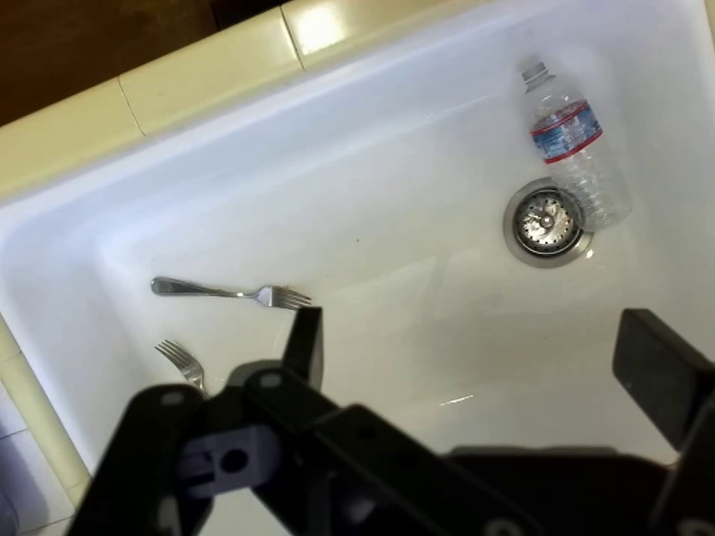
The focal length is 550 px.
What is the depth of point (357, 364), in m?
0.726
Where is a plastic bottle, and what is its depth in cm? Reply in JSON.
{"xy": [570, 140], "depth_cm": 59.0}
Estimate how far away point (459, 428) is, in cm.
73.8
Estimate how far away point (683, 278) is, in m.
0.616
